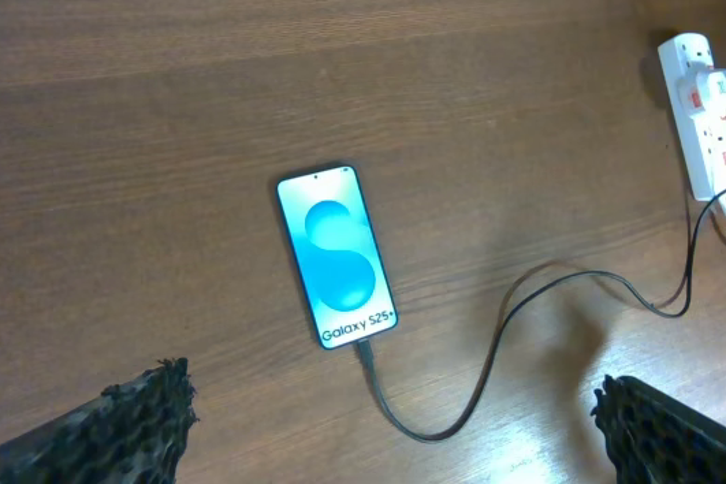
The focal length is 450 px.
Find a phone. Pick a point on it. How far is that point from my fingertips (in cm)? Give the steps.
Where the fingertips would meet: at (399, 396), depth ≈ 9.5 cm
Phone: at (343, 279), depth ≈ 40.5 cm
Forward = object depth - fingertip depth = 40.5 - 9.5 = 31.0 cm
Right of the fingertips ≈ -5.4 cm
Down from the fingertips ≈ 0.3 cm
Straight-line distance = √(forward² + right² + down²) = √(31.0² + (-5.4)² + 0.3²) = 31.5 cm
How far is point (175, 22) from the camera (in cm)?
38.5
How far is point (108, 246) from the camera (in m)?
0.36
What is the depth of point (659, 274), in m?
0.53
